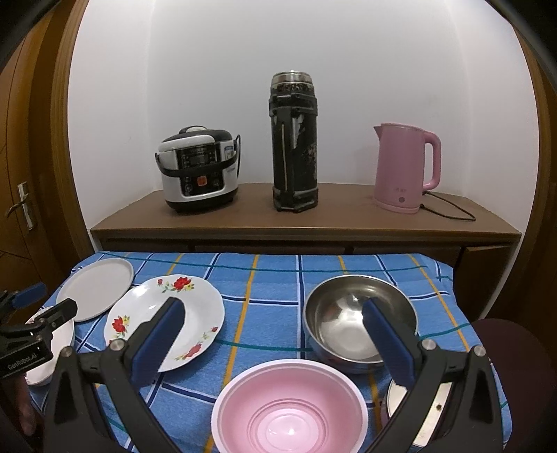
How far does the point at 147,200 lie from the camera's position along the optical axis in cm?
66.9

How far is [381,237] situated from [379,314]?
36.8 cm

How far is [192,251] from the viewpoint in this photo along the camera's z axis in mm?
467

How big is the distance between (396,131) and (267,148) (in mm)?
450

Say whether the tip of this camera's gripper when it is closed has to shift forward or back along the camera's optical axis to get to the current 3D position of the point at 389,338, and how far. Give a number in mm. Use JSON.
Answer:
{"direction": "back", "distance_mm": 54}

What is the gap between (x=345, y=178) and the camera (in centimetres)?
74.2

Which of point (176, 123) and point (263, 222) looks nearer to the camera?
point (263, 222)

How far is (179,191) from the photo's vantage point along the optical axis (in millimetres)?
469

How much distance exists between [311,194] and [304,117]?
182 mm

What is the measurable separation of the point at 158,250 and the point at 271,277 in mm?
300

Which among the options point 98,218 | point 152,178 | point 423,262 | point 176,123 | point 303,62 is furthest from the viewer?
point 152,178

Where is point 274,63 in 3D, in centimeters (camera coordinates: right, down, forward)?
(0.8, -61.6, 56.4)

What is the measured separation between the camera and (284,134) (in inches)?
15.71

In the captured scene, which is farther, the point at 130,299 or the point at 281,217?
the point at 281,217

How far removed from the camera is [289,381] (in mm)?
167

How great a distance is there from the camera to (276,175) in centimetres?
47.2

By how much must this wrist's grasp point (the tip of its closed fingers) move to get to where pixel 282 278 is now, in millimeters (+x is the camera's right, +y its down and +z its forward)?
(15, 29, 220)

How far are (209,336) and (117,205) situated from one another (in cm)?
64.0

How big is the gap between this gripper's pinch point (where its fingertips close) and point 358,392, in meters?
0.114

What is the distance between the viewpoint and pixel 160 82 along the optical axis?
597 millimetres

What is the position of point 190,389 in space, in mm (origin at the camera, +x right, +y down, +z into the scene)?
(-90, 165, 177)

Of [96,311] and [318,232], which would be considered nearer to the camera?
[96,311]

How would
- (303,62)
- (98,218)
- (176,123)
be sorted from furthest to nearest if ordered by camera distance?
(176,123), (303,62), (98,218)

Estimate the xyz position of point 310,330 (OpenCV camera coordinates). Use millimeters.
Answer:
(39, 96, 205)

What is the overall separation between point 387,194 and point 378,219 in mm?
96

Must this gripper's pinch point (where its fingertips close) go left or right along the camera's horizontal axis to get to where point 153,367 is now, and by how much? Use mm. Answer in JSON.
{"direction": "left", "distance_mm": 51}

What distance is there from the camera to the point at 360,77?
21.80 inches
